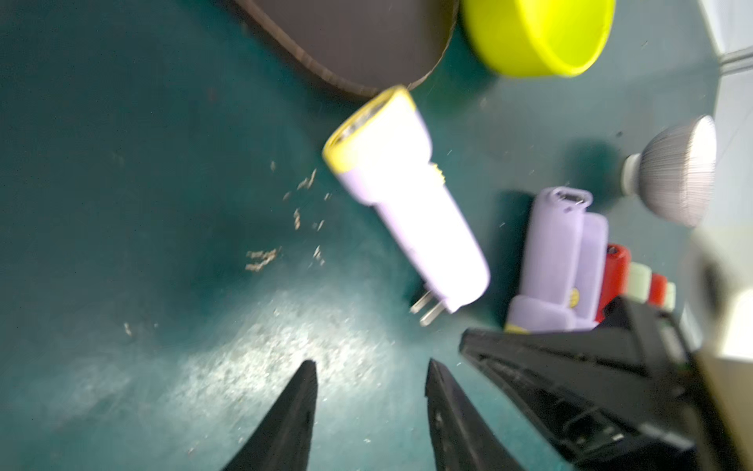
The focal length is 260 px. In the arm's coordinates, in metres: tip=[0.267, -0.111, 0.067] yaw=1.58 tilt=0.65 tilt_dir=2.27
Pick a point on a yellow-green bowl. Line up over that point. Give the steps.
Yellow-green bowl: at (532, 38)
Going straight down, the gripper lands at: (320, 320)
Offset right in the picture ≈ 0.102 m
Offset up in the picture ≈ 0.141 m
Picture right, in the arm's axes = (cos(yaw), sin(yaw)) = (cos(1.58), sin(1.58)) = (-0.009, 1.000)
Picture up, in the arm's axes = (-sin(yaw), cos(yaw)) = (-1.000, -0.009)
Move = offset right × picture right + offset up × picture up = 0.102 × (-0.009, 1.000) + 0.141 × (-1.000, -0.009) = (-0.142, 0.101) m
New position = tip + move = (0.267, -0.111) + (-0.142, 0.101) = (0.125, -0.010) m
Length of the move = √((-0.142)² + 0.101²) = 0.174 m
Lined up before the move (within 0.02 m)? 0.174 ≥ 0.02, so no
